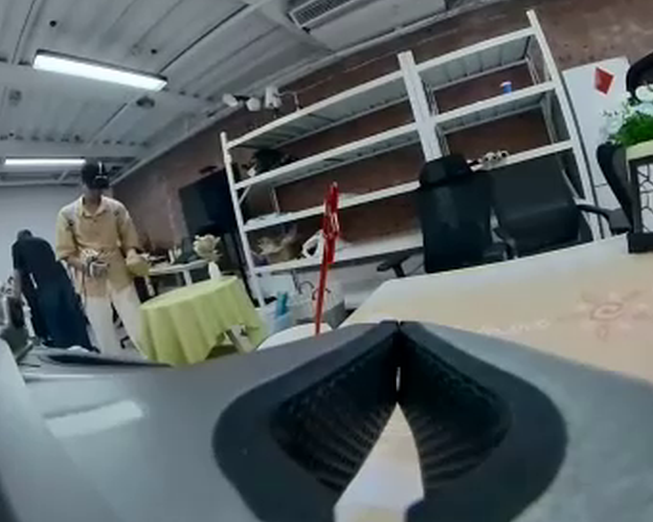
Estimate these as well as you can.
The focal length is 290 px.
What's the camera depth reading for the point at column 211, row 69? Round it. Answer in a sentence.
In camera coordinates, the point at column 211, row 69 has a depth of 291 cm.
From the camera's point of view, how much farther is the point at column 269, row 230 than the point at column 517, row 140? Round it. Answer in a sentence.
The depth of the point at column 269, row 230 exceeds that of the point at column 517, row 140 by 141 cm.
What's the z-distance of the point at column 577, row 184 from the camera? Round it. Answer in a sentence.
From the lens, the point at column 577, row 184 is about 151 cm away.
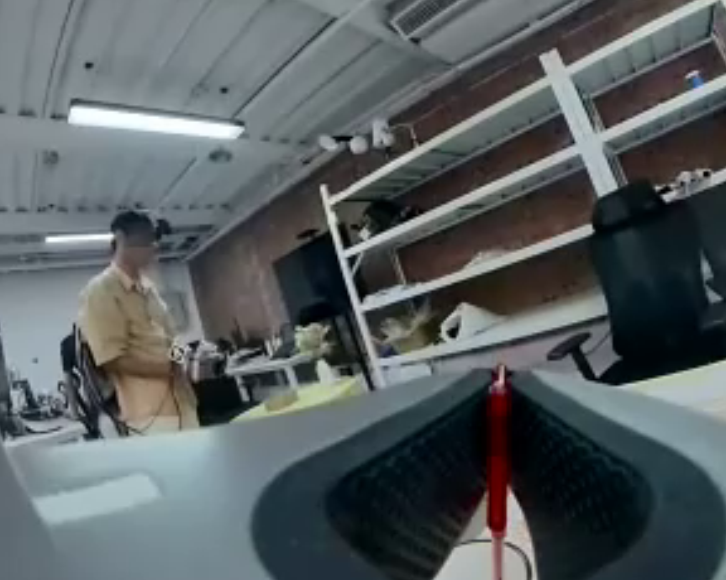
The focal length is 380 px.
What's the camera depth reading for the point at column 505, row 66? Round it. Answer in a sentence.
In camera coordinates, the point at column 505, row 66 has a depth of 238 cm.
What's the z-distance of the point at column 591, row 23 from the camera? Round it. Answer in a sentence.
From the lens, the point at column 591, row 23 is about 184 cm away.
